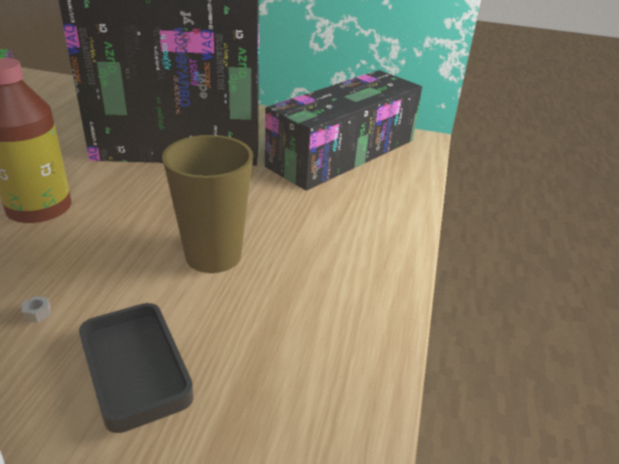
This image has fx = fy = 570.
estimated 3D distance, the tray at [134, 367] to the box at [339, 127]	34 centimetres
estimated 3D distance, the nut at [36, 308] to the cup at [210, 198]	17 centimetres
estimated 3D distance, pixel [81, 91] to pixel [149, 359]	34 centimetres
